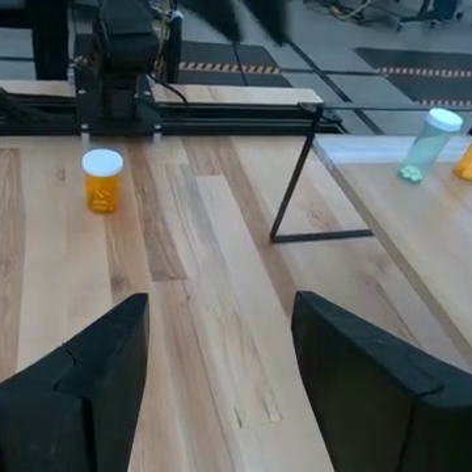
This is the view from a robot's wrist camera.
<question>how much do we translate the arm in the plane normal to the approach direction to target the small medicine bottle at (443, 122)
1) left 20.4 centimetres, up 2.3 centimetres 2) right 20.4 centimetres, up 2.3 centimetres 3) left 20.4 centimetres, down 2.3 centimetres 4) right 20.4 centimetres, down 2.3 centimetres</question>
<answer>2</answer>
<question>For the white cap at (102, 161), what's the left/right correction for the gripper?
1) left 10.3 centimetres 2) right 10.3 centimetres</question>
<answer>1</answer>
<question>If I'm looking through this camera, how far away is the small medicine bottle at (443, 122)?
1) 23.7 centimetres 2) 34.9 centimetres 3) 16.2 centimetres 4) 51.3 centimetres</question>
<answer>2</answer>
